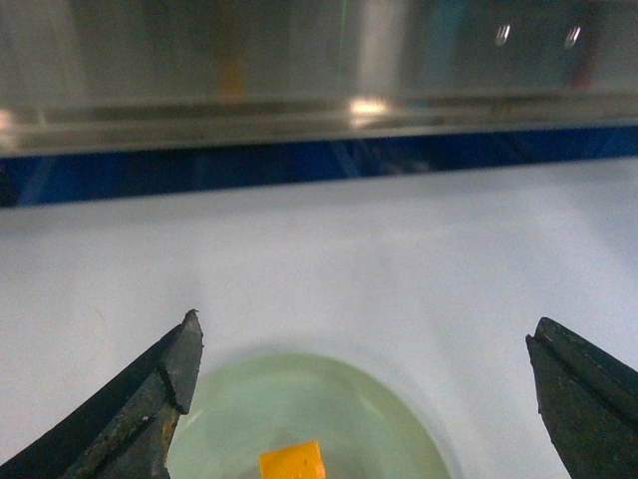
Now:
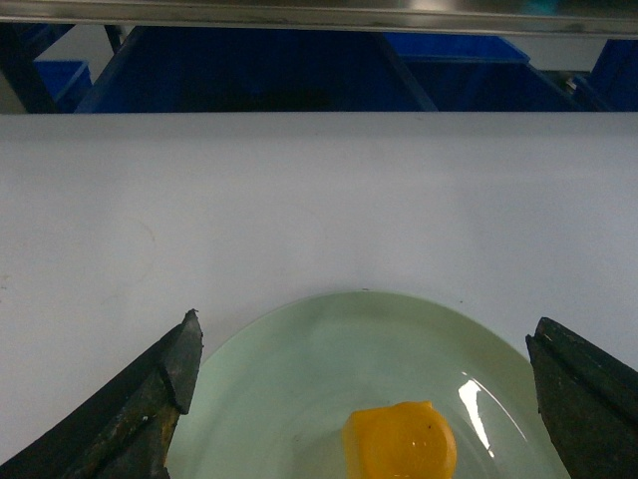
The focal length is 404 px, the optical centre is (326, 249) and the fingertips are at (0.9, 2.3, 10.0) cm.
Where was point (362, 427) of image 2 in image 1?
[266, 466]
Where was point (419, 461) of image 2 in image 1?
out of view
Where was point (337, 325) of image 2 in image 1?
[255, 383]
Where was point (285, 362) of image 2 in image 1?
[215, 416]
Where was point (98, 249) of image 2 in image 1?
[55, 334]
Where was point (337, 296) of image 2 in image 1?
[254, 361]
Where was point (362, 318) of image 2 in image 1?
[275, 376]
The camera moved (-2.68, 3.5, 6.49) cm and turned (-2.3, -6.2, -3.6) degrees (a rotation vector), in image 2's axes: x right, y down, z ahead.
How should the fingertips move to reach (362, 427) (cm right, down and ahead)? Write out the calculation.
In image 1: (266, 466)
Lens distortion: small
With the camera's turn undone = (266, 466) rotated by (2.3, 6.2, 3.6) degrees = (298, 440)
Shift in x = 298 − 362 = -64 px
Pixels from centre = 298 − 326 = -28 px
Depth = (focal length × move right − pixels from centre × move ahead) / shift = (404 × (-2.68) − (-28) × 6.49) / (-64) = (-1082.72 − (-181.72)) / (-64) = -901 / (-64) = 14.1 cm
Right of the camera = (x − centre x) × depth / focal length = (362 − 326) × 14.1 / 404 = 1.3 cm
Down from the camera = (y − centre y) × depth / focal length = (427 − 249) × 14.1 / 404 = 6.2 cm
Offset = (right, down, depth) − fingertips = (1.3, 6.2, 14.1) − (0.9, 2.3, 10.0) = (0.4, 3.9, 4.1) cm
Between the fingers? no
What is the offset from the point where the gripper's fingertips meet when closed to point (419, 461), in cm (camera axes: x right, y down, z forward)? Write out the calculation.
In image 1: out of view, so can't triangulate
Estimated depth ≈ 12.1 cm
Right of the camera = (x − centre x) × depth / focal length = (419 − 326) × 12.1 / 404 = 2.8 cm
Down from the camera = (y − centre y) × depth / focal length = (461 − 249) × 12.1 / 404 = 6.3 cm
Offset = (right, down, depth) − fingertips = (2.8, 6.3, 12.1) − (0.9, 2.3, 10.0) = (1.9, 4.0, 2.1) cm
Between the fingers? no
